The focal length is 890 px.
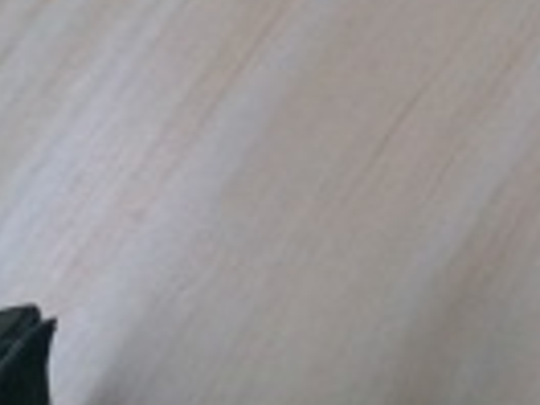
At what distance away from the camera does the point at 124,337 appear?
0.404 ft

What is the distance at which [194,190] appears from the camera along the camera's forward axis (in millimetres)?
133

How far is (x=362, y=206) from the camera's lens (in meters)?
0.134

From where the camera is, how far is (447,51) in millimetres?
146

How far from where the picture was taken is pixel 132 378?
121 mm

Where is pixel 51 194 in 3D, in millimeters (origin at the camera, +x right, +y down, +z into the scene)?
(-31, -1, 130)

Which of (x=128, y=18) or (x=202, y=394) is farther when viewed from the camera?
(x=128, y=18)

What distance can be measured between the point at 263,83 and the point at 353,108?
0.047 feet

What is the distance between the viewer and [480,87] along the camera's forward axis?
0.472 ft

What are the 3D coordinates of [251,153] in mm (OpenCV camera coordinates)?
(-3, -7, 136)

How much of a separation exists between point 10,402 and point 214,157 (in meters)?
0.060

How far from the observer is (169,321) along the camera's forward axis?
0.125 m

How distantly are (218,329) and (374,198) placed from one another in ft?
0.102

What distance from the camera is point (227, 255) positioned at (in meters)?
0.129

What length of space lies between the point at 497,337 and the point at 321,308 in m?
0.026

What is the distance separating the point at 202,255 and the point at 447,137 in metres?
0.043

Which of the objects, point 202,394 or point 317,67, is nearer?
point 202,394

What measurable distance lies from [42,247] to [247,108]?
3.7cm

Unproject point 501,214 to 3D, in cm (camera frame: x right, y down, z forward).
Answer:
(3.6, 0.2, 13.6)

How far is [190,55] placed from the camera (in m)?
0.141
